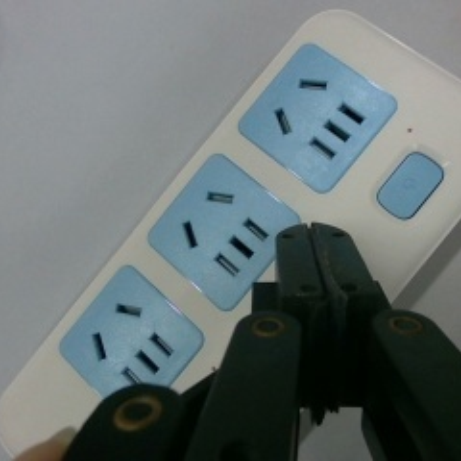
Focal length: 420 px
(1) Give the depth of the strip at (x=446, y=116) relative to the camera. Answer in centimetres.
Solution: 11.4 cm
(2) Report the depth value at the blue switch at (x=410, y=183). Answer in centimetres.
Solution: 11.3 cm
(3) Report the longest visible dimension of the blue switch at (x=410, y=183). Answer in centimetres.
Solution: 1.8 cm
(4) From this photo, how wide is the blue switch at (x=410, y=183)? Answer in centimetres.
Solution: 1.1 cm
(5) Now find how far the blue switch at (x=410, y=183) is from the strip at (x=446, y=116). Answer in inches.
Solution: 0.8 in
